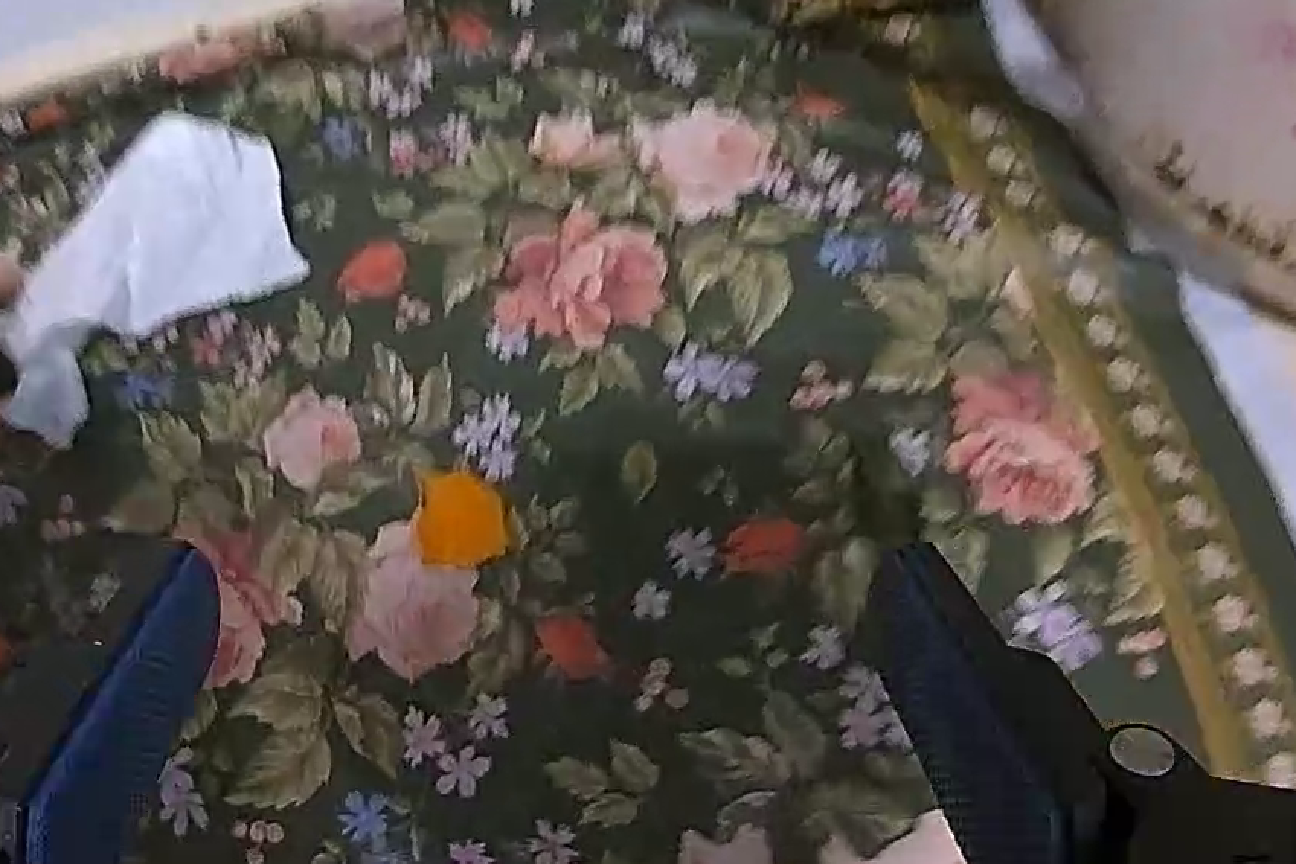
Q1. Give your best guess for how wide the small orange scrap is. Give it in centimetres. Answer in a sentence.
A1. The width of the small orange scrap is 2.9 centimetres.

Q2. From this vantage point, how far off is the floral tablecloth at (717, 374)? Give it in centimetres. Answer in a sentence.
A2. Seen from the camera, the floral tablecloth lies at a depth of 29.5 centimetres.

